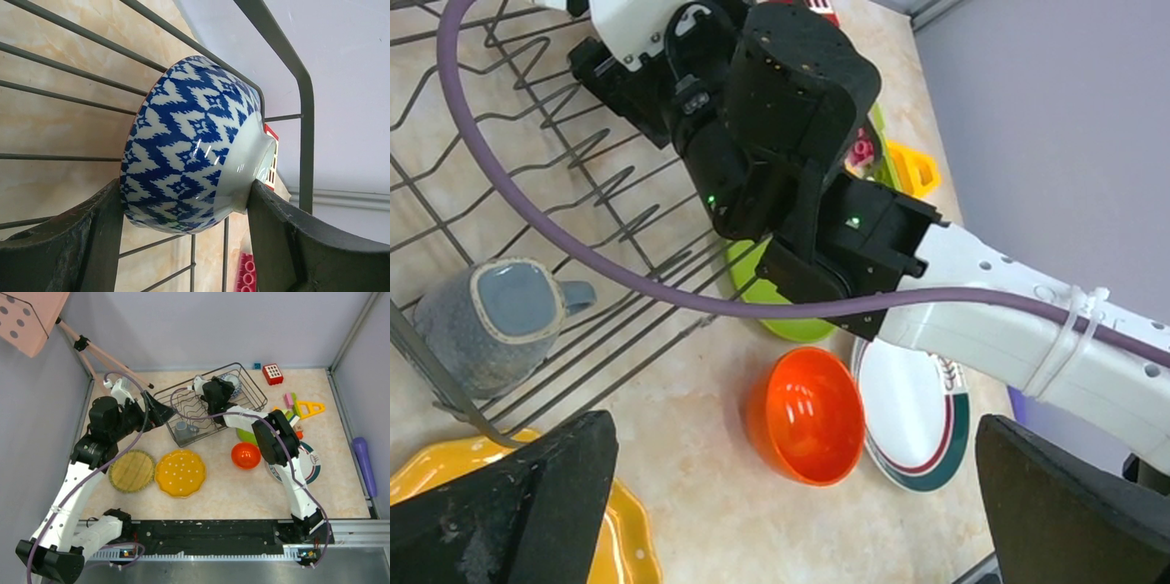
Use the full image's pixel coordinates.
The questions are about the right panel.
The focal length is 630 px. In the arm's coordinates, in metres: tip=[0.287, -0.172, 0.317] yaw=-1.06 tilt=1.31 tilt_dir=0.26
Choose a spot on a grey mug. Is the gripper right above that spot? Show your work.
Grey mug: at (495, 313)
Where the gripper would land: (442, 512)
Gap right in the picture ≈ -0.021 m (as if seen from straight overhead; perspective puts the point's pixel right of the landing spot)
Gap up in the picture ≈ 0.082 m
Picture right, in the arm's axes = (cos(yaw), sin(yaw)) = (cos(-1.06), sin(-1.06)) = (0.489, -0.872)
Picture up, in the arm's axes = (-sin(yaw), cos(yaw)) = (0.872, 0.489)
Move = gap right · picture right + gap up · picture up = -0.021 · (0.489, -0.872) + 0.082 · (0.872, 0.489) = (0.061, 0.058) m
New position = tip + move = (0.287, -0.172) + (0.061, 0.058) = (0.348, -0.114) m
Length of the move = √(0.061² + 0.058²) = 0.084 m
Lined up (within 0.02 m)? 0.084 ≥ 0.02, so no
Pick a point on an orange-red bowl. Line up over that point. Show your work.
Orange-red bowl: at (809, 416)
Where the gripper would land: (442, 512)
Gap right in the picture ≈ 0.263 m
Gap up in the picture ≈ 0.095 m
Picture right, in the arm's axes = (cos(yaw), sin(yaw)) = (cos(-1.06), sin(-1.06)) = (0.489, -0.872)
Picture up, in the arm's axes = (-sin(yaw), cos(yaw)) = (0.872, 0.489)
Move = gap right · picture right + gap up · picture up = 0.263 · (0.489, -0.872) + 0.095 · (0.872, 0.489) = (0.211, -0.183) m
New position = tip + move = (0.287, -0.172) + (0.211, -0.183) = (0.498, -0.355) m
Length of the move = √(0.211² + (-0.183)²) = 0.279 m
Lined up to begin with (within 0.02 m)? 0.279 ≥ 0.02, so no
